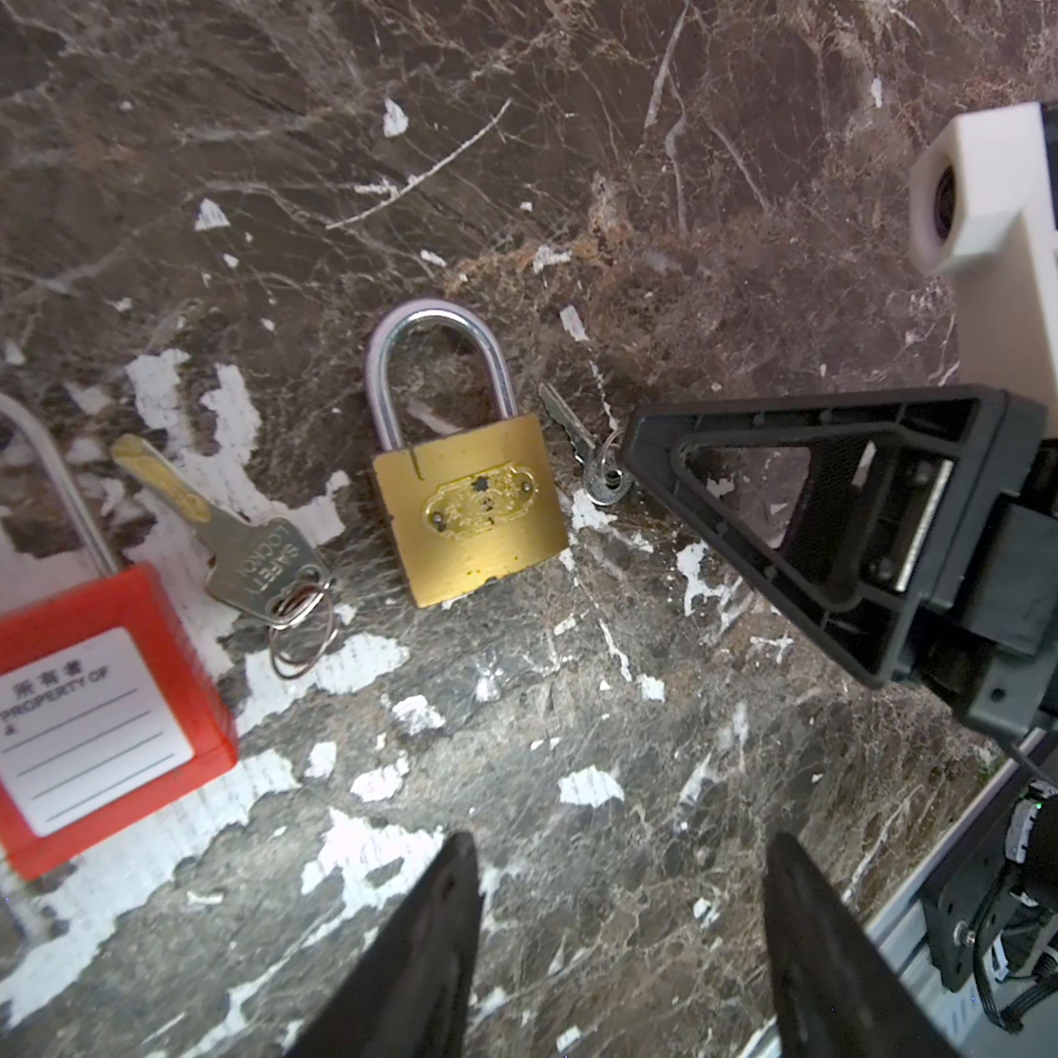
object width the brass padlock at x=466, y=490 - 0.045 meters
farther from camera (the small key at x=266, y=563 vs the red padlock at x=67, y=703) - The small key
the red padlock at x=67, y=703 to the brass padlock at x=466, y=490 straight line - 0.089 meters
